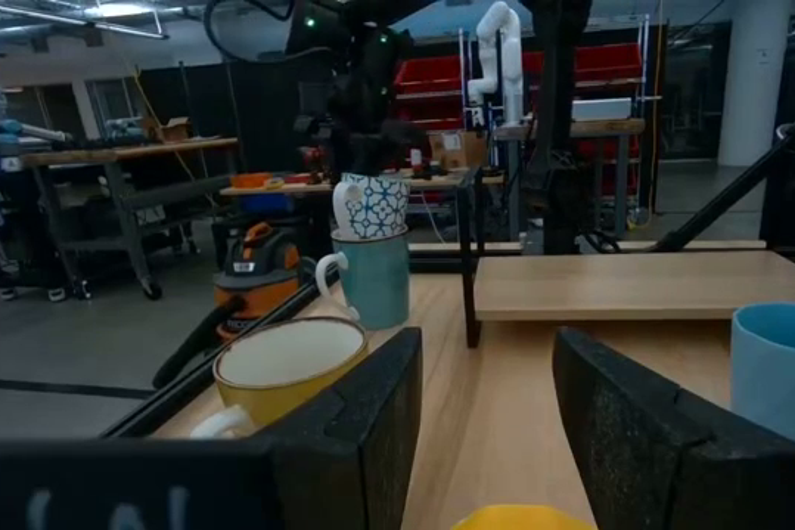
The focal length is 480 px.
Would the pale teal mug at x=789, y=334 have to move leftward in the image to sit directly above or below the yellow mug at x=280, y=363?
A) yes
B) no
=> A)
Would shifting the pale teal mug at x=789, y=334 a little to the left in the picture bring it closer to the yellow mug at x=280, y=363 there?
A) yes
B) no
=> A)
